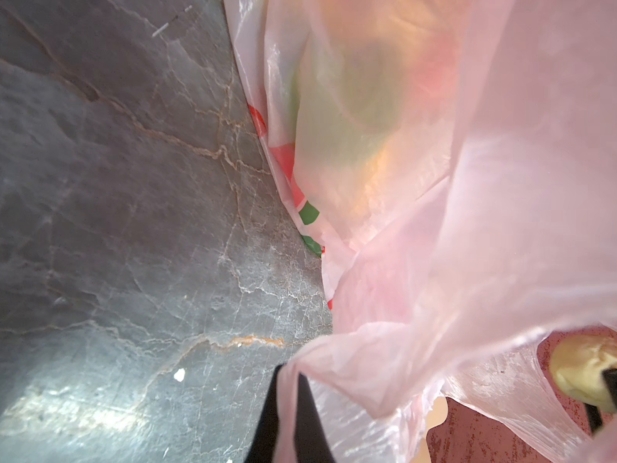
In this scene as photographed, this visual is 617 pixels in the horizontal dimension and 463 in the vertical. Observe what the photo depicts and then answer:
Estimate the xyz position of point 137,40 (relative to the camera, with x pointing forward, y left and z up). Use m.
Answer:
(0.097, 0.067, 0.070)

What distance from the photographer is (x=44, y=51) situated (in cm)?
7.7

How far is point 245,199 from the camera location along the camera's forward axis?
0.489ft

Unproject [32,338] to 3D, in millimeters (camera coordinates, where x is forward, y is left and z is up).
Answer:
(83, 95, -34)

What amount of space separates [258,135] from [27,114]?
0.097 m

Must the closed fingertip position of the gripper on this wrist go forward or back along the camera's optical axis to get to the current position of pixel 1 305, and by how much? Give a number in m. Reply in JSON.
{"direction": "back", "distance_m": 0.018}

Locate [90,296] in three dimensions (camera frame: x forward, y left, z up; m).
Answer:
(0.095, 0.085, -0.024)

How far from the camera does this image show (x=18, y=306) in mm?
79

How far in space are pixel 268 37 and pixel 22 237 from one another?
0.448 ft

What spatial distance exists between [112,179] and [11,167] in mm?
27

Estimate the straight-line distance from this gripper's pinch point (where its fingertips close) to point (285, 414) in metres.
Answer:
0.023

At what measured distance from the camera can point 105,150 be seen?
93mm

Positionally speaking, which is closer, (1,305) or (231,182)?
(1,305)

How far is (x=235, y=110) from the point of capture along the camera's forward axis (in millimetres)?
135

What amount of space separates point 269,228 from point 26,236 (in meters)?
0.111

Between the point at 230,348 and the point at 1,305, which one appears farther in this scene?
the point at 230,348

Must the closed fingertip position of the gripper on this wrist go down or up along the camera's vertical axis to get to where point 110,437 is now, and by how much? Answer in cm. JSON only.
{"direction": "down", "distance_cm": 3.3}

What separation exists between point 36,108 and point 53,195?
1.03 inches

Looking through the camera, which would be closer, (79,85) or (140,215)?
(79,85)

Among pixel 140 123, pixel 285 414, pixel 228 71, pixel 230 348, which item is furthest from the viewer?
pixel 230 348

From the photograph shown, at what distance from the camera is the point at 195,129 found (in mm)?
120

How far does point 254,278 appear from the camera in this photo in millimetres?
163

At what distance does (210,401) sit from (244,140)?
5.53 inches

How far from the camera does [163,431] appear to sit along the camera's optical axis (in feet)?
0.414

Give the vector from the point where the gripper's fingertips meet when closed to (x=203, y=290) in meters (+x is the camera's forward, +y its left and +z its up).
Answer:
(0.040, 0.048, 0.021)

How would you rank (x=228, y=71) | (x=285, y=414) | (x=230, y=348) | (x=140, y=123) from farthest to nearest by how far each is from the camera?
(x=230, y=348), (x=228, y=71), (x=140, y=123), (x=285, y=414)

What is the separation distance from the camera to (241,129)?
0.140 m
